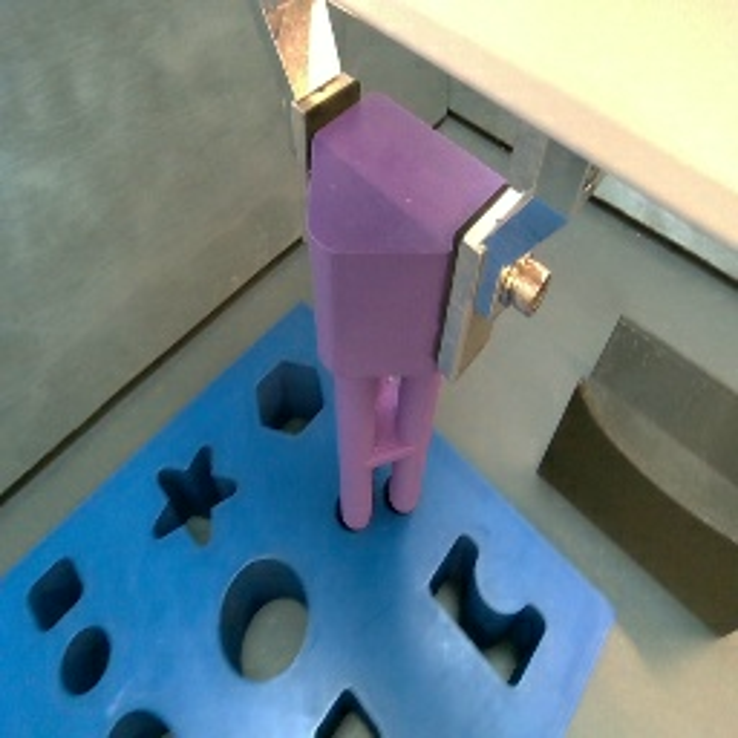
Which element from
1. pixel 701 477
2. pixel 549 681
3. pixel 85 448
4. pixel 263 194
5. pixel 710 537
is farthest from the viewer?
pixel 263 194

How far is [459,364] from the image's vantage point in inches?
5.14

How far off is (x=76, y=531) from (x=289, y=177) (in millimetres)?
271

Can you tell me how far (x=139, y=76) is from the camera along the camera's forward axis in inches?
12.74

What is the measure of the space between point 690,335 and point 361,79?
0.33 m

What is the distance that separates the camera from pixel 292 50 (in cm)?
12.3

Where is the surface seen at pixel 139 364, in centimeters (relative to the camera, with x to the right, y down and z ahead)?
(-16.3, -0.4, 33.3)

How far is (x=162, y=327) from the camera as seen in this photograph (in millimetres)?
342

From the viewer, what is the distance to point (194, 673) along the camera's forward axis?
0.20 metres

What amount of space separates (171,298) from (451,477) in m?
0.23

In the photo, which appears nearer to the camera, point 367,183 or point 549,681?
point 367,183

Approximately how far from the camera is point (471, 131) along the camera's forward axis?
0.49m

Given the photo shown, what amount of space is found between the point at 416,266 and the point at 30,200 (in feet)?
0.96

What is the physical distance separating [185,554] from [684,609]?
0.902ft

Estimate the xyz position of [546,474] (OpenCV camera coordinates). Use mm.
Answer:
(120, 49, 290)

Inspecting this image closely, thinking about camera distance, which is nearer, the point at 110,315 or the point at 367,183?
the point at 367,183

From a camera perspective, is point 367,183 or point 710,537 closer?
point 367,183

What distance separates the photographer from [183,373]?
0.34 m

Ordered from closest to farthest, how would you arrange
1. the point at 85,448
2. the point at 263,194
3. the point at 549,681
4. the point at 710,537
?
the point at 549,681 → the point at 710,537 → the point at 85,448 → the point at 263,194

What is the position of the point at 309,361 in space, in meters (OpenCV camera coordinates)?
(-0.031, -0.005, 0.278)

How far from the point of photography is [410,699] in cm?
19.2

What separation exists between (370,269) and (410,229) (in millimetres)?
13

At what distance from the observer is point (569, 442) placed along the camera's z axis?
0.864ft
